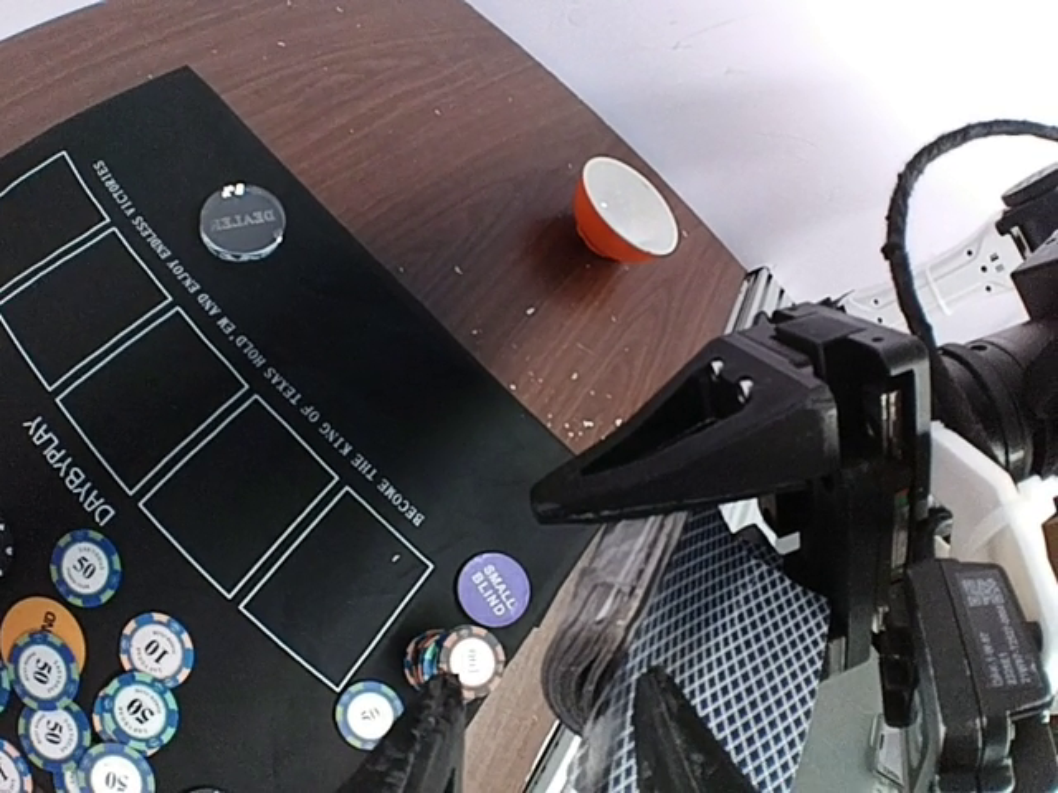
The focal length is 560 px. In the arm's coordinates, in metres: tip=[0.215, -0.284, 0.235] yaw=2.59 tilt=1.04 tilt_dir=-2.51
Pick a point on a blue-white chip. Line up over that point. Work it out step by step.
Blue-white chip: pixel (126, 764)
Spot straight below the gripper: (326, 676)
Gap right in the image ~ -0.102 m
Gap up in the image ~ -0.063 m
Image right, in the arm's axes = (cos(yaw), sin(yaw)) = (cos(2.59), sin(2.59)) = (-0.852, 0.524)
Image up, in the arm's axes = (-sin(yaw), cos(yaw)) = (-0.524, -0.852)
Move = gap right * image right + gap up * image up = -0.102 * (-0.852, 0.524) + (-0.063) * (-0.524, -0.852) = (0.120, 0.000) m
Goal = tip + move = (0.215, -0.284) + (0.120, 0.000) = (0.335, -0.284) m
Distance to move = sqrt(0.120**2 + 0.000**2) = 0.120 m
Lined up before the move (within 0.02 m)? 0.120 >= 0.02, so no
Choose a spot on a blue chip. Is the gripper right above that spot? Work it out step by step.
Blue chip: pixel (86, 562)
Spot straight below the gripper: (326, 676)
Gap right in the image ~ -0.138 m
Gap up in the image ~ 0.034 m
Image right, in the arm's axes = (cos(yaw), sin(yaw)) = (cos(2.59), sin(2.59)) = (-0.852, 0.524)
Image up, in the arm's axes = (-sin(yaw), cos(yaw)) = (-0.524, -0.852)
Move = gap right * image right + gap up * image up = -0.138 * (-0.852, 0.524) + 0.034 * (-0.524, -0.852) = (0.100, -0.101) m
Goal = tip + move = (0.215, -0.284) + (0.100, -0.101) = (0.315, -0.385) m
Distance to move = sqrt(0.100**2 + (-0.101)**2) = 0.142 m
Lined up (within 0.02 m)? 0.142 >= 0.02, so no
